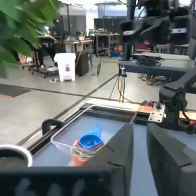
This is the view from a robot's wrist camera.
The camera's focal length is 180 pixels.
[INFO] the spot at pixel x=42, y=31 depth from viewpoint: 0.23 m
[INFO] depth margin the spot at pixel x=79, y=9 over the spot at pixel x=41, y=17: 4.81 m
[INFO] the spot at pixel x=104, y=29 distance from viewpoint: 5.28 m
[INFO] the spot at pixel x=48, y=45 range from camera: 4.58 m
[INFO] measured distance the spot at pixel x=41, y=17 to the spot at pixel x=72, y=9: 5.36 m
